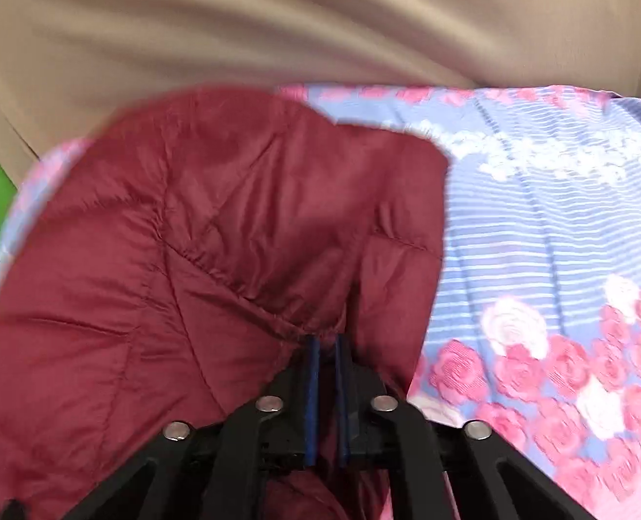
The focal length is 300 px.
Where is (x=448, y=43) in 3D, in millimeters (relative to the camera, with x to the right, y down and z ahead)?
(127, -221, 221)

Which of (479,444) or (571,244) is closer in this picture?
(479,444)

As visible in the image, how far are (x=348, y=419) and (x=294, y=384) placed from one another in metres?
0.021

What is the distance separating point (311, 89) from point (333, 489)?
1.055 ft

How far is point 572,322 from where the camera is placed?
115mm

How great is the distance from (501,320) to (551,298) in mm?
37

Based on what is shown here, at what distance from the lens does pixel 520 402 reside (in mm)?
100

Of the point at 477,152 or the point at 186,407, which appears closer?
the point at 186,407

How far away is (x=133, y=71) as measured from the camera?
0.754ft

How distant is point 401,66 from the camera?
25.0cm

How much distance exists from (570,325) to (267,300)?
6.21 inches

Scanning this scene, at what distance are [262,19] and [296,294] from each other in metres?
0.257

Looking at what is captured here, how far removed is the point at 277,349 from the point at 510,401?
10.8 cm

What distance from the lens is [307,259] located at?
128mm

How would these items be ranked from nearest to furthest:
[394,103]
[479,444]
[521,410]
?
[479,444] < [521,410] < [394,103]

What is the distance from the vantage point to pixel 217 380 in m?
0.115

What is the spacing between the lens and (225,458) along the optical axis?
0.169ft

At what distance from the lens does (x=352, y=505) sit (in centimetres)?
8.1

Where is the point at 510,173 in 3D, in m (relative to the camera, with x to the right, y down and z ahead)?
(0.137, -0.064, 0.178)

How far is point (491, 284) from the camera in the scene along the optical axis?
0.452 feet

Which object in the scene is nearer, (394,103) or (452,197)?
(452,197)

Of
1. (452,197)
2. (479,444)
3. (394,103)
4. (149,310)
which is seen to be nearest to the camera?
(479,444)

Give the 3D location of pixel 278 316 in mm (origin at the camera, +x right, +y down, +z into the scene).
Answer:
(-18, 24, 126)
